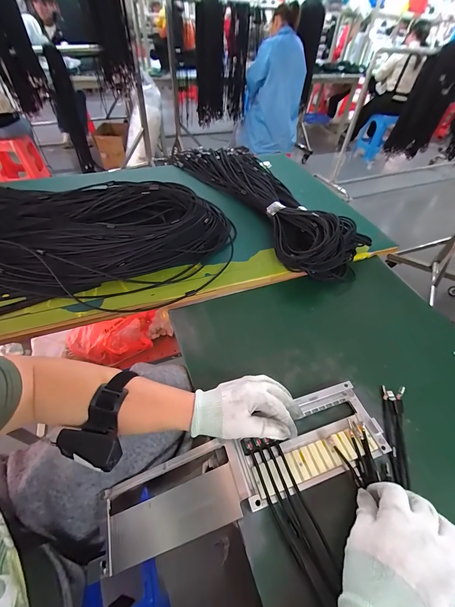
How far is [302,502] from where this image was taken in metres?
0.314

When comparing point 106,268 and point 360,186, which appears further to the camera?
point 360,186

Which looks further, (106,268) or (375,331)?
(375,331)

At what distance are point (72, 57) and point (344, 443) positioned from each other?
287.2cm

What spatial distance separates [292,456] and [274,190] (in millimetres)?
631

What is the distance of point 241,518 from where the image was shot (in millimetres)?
299

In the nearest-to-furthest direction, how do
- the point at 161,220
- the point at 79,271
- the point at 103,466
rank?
the point at 103,466
the point at 79,271
the point at 161,220

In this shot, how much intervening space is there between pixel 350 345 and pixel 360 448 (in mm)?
334

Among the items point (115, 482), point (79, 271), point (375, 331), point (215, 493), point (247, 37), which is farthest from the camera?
point (247, 37)

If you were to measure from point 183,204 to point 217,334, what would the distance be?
0.301 meters

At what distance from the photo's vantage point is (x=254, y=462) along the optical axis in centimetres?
33.7

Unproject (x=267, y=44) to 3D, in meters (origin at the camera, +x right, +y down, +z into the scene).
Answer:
(0.283, -1.850, 1.877)

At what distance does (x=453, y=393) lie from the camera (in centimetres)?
55.4

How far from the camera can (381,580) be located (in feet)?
0.726

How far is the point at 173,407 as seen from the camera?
31.6 centimetres

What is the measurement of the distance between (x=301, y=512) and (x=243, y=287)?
0.366 meters

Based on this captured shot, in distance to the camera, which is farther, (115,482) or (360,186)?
(360,186)

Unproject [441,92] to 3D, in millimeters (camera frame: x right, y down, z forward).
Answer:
(1553, -1528, 1905)

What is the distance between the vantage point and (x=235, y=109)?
7.726 ft

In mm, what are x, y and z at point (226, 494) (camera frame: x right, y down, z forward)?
(-2, 227, 313)

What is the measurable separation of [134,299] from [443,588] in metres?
0.512

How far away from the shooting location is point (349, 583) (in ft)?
0.756

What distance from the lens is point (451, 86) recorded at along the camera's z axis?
187.6 centimetres
